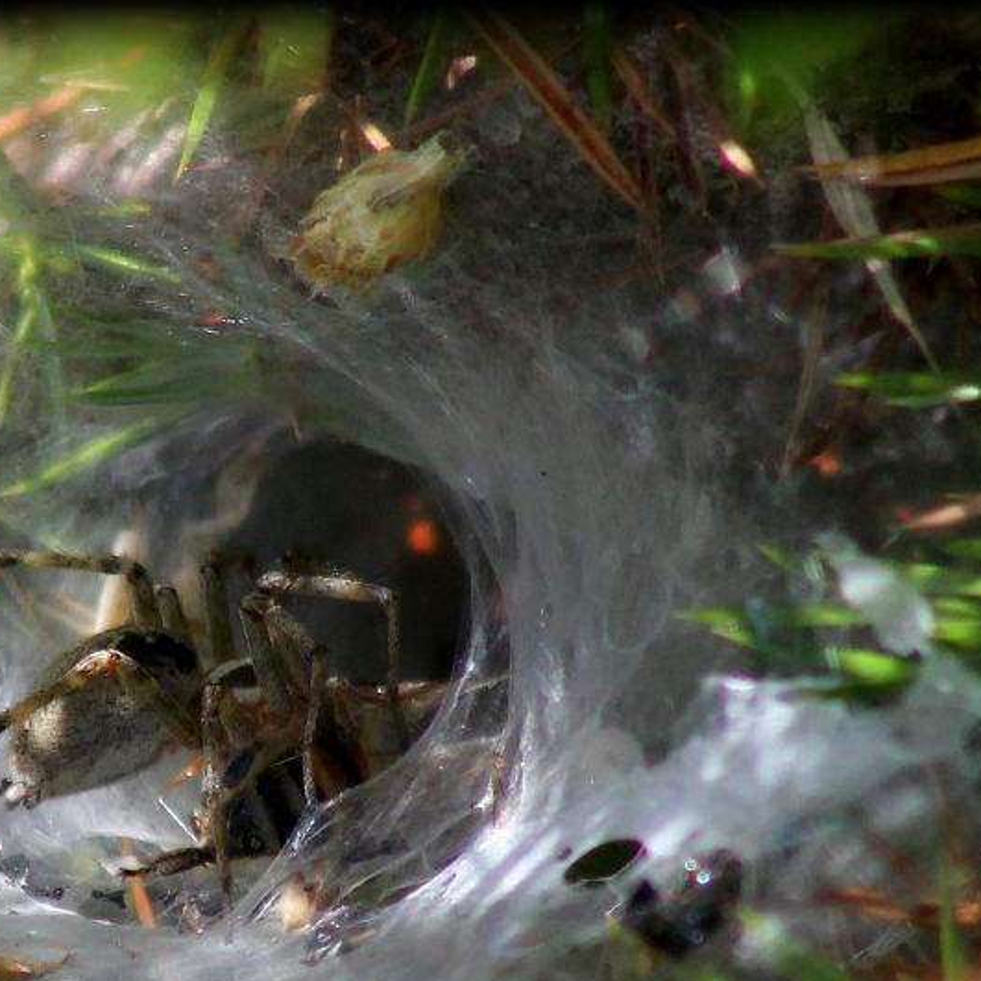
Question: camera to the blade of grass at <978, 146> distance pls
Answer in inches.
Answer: 3.2

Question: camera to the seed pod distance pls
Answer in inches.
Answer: 3.8

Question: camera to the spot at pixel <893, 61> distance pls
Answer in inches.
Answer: 3.2

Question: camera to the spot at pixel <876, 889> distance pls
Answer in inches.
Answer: 3.1

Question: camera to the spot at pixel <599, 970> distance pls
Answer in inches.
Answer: 3.3

